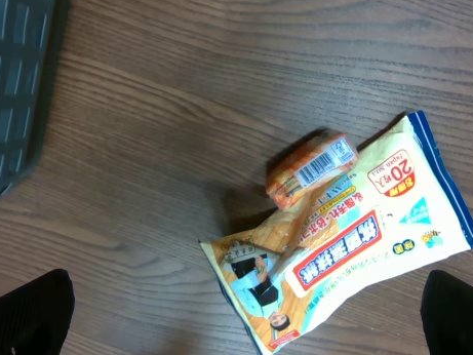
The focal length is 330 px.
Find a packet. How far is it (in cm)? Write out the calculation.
Pixel: (376, 223)
Edges: (222, 292), (450, 178)
Span in pixels = sqrt((450 - 222)^2 + (292 - 178)^2) = 255 px
Actual span: about 21.9 cm
Distance = focal length * actual span / span in pixels = 330 * 21.9 / 255 = 28.3 cm
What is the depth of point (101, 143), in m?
0.315
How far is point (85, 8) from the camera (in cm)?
29.3
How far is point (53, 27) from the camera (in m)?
0.281
